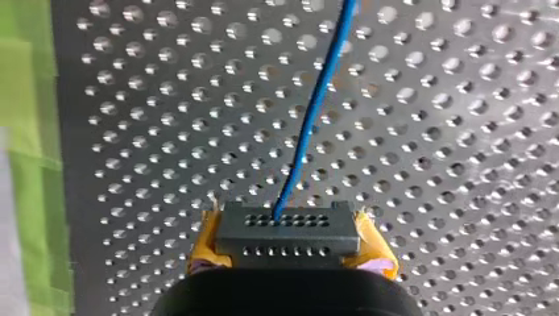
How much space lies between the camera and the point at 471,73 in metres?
0.218

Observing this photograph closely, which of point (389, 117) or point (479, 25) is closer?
point (479, 25)

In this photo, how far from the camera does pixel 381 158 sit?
248mm

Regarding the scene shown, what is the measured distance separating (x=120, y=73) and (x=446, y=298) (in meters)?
0.271

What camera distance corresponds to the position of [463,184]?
250 mm

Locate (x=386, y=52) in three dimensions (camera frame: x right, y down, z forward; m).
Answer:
(0.058, -0.064, 0.218)

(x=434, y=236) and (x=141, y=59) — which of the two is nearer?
(x=141, y=59)

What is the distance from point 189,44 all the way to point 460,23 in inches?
5.87

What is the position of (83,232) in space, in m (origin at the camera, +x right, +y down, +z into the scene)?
(-0.152, 0.049, 0.307)

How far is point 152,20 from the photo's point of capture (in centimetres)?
22.7

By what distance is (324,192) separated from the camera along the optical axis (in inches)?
10.36

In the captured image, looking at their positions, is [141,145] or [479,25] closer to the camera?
[479,25]

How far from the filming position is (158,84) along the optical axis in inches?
9.61

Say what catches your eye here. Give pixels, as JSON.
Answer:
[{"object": "connector", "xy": [288, 228]}]

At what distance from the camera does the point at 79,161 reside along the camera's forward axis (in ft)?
0.911

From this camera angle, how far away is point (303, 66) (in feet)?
0.747

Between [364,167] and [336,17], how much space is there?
0.092 meters

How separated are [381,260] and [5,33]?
0.848 feet
